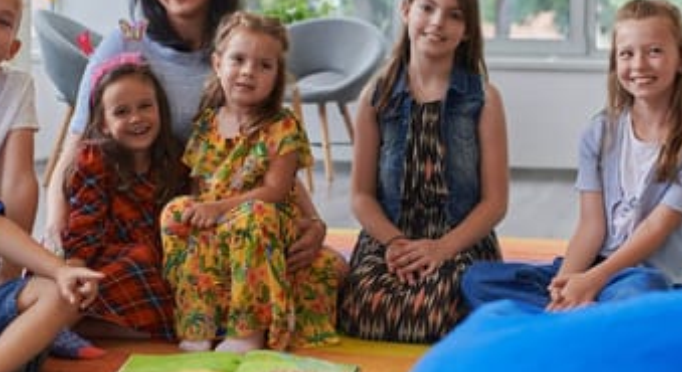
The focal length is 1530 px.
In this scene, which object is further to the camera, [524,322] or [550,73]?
[550,73]

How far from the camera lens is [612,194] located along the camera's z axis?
3.32 meters

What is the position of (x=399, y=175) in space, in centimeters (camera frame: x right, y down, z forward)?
(14, -2, 355)

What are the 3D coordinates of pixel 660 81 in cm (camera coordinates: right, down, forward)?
(67, -22, 321)

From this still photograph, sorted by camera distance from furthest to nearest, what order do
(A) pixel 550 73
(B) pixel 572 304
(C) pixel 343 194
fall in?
(A) pixel 550 73 → (C) pixel 343 194 → (B) pixel 572 304

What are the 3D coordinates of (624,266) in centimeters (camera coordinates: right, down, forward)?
(59, 17, 317)

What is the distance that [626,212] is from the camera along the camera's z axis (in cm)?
328

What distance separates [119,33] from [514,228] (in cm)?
243

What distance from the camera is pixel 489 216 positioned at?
3469 millimetres

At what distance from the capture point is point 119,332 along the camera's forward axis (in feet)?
10.9

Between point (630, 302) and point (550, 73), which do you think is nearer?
point (630, 302)

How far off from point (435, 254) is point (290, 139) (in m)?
0.42

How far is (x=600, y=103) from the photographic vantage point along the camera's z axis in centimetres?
827

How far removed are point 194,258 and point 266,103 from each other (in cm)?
40

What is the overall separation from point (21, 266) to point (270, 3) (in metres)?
5.99

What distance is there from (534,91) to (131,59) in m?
5.14

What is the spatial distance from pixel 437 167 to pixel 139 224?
694 millimetres

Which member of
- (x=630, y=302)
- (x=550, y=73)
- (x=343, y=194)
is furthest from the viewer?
(x=550, y=73)

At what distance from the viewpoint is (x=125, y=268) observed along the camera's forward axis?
3.29 m

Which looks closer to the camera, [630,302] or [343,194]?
[630,302]

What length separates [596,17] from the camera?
342 inches

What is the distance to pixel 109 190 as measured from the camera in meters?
3.37

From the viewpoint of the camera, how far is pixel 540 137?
8.35 meters
